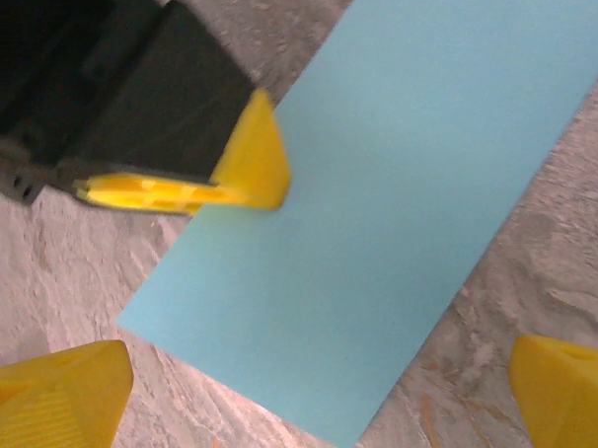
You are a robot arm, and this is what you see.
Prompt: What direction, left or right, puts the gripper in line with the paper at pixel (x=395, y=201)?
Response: right

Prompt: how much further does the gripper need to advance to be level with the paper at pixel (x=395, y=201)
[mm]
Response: Estimated 72 mm.

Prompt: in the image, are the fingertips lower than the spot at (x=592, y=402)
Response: No.

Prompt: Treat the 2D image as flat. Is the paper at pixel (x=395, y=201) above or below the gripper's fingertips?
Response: The paper at pixel (x=395, y=201) appears above the gripper's fingertips in the 2D image.

